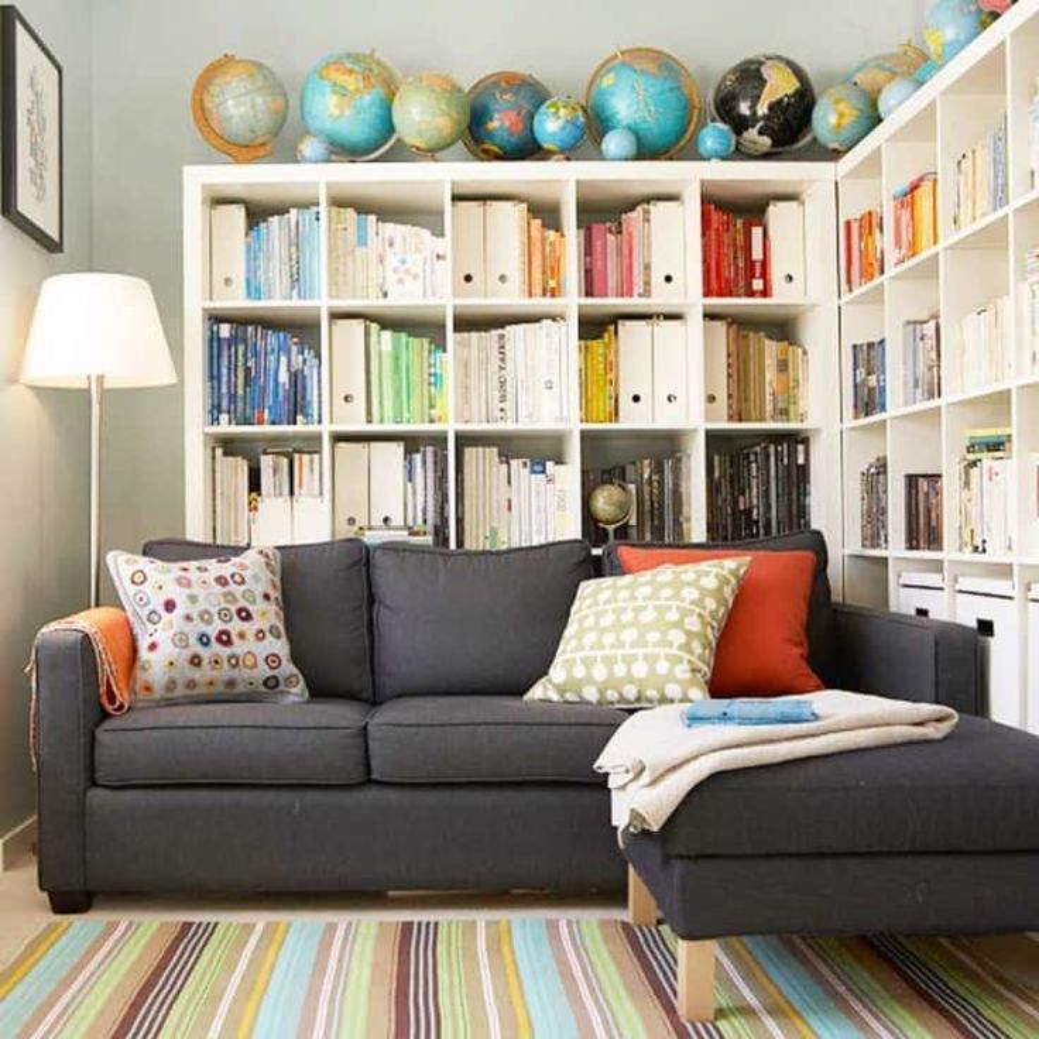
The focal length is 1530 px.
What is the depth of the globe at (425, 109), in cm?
433.2
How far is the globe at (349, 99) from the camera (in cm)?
443.4
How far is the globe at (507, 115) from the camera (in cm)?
450.4
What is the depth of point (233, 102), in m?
4.461
